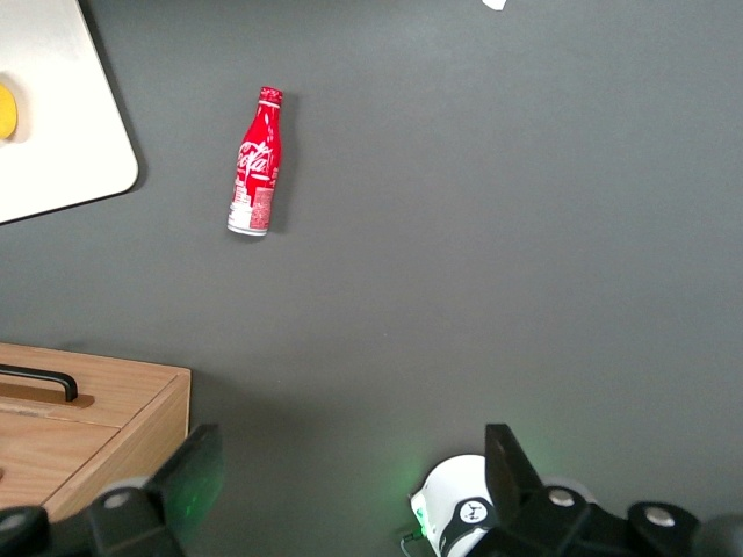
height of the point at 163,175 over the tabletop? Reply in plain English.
It's 0.0 centimeters up.

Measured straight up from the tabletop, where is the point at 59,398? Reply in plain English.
It's 13.5 centimeters up.

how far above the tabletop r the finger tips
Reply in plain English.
I'd estimate 48.4 centimeters.

